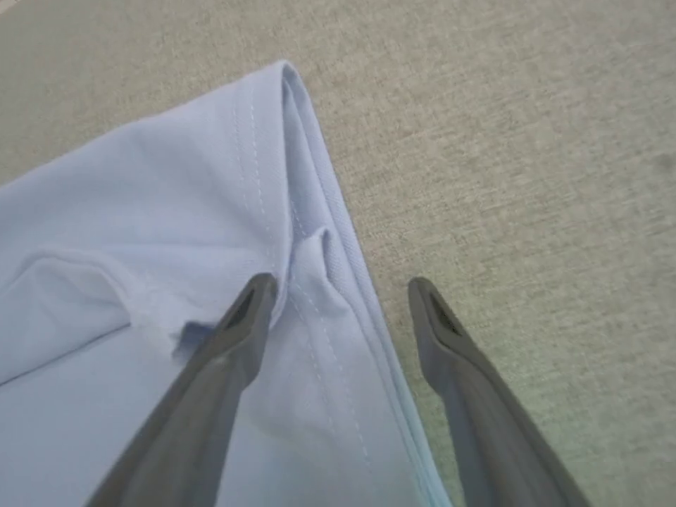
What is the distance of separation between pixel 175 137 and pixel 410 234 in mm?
88

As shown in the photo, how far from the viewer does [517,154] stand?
0.110 meters

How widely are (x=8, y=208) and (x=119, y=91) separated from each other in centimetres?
7.1

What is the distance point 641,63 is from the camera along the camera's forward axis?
0.354 ft

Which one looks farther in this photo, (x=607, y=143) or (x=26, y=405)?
(x=26, y=405)

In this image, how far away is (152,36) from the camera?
0.164 meters

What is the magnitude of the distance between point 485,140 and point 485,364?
72mm

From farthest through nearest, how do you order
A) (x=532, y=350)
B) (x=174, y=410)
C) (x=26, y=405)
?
1. (x=26, y=405)
2. (x=532, y=350)
3. (x=174, y=410)

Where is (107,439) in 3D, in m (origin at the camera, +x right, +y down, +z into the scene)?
(-0.085, 0.069, 0.124)

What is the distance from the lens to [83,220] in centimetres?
13.9

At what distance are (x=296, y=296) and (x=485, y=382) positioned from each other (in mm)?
60

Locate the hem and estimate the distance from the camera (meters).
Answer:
[327,184], 0.119 meters

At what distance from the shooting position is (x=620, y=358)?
0.094 m

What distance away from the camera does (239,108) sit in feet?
0.381

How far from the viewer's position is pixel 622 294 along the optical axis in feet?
0.316

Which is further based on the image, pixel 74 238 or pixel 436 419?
pixel 74 238

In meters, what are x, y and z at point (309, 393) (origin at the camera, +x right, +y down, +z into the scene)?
(-0.009, 0.044, 0.109)

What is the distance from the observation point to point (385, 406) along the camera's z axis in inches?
4.07
